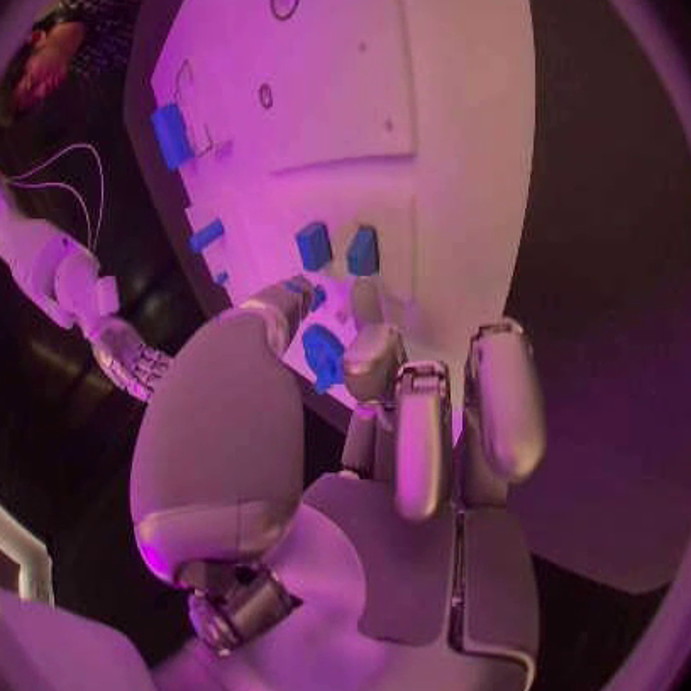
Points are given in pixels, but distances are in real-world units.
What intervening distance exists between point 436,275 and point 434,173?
0.04 m

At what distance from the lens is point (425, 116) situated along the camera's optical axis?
77 mm

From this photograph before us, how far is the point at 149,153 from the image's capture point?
10.82 inches

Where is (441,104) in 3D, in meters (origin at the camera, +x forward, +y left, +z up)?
(0.070, -0.041, 0.079)

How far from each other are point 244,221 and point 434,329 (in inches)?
7.39

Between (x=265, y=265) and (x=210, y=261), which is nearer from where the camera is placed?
(x=265, y=265)

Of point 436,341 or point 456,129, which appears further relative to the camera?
point 436,341

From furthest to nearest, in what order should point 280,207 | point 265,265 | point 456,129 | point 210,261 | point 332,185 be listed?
1. point 210,261
2. point 265,265
3. point 280,207
4. point 332,185
5. point 456,129

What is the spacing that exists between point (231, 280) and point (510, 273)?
309mm

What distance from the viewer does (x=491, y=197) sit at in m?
0.08

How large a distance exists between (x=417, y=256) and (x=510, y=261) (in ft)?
0.16

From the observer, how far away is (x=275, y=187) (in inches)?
5.96

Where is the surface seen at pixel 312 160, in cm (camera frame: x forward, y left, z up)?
(11.5, 1.8, 8.5)

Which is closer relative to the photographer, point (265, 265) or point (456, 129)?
point (456, 129)

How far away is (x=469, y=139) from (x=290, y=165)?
0.10m

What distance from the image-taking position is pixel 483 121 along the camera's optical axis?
65 mm

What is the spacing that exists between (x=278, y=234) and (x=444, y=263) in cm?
13.3

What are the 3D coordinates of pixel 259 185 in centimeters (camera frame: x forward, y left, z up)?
(16.0, 6.8, 10.4)

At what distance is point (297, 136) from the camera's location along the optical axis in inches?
4.37

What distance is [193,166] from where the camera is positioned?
20.6 centimetres

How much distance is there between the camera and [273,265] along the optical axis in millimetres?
212

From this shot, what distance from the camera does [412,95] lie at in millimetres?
73

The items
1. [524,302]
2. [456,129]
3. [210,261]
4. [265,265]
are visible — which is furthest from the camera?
[210,261]
